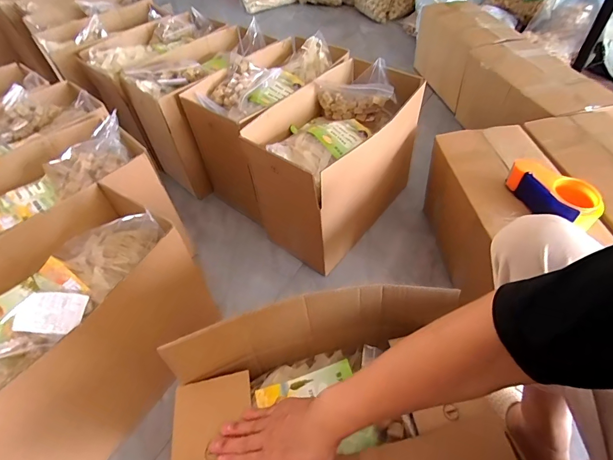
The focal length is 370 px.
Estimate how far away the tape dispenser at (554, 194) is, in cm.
68.3
